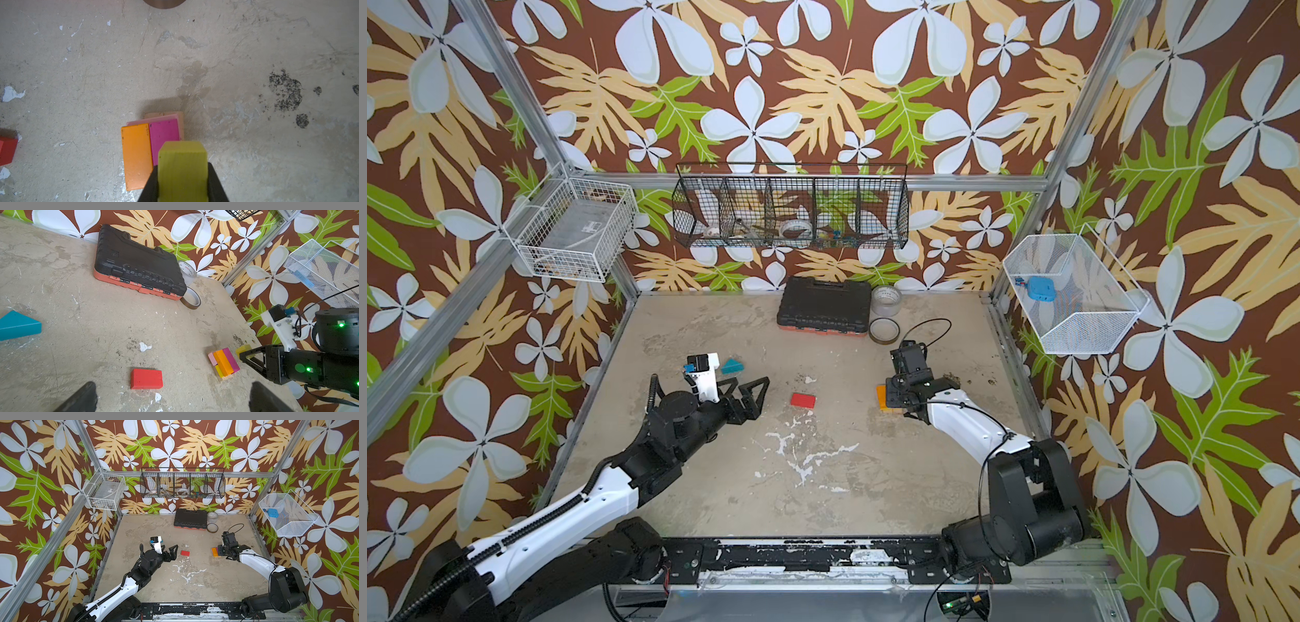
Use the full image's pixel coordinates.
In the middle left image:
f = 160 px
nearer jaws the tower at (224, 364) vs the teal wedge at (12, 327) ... the teal wedge
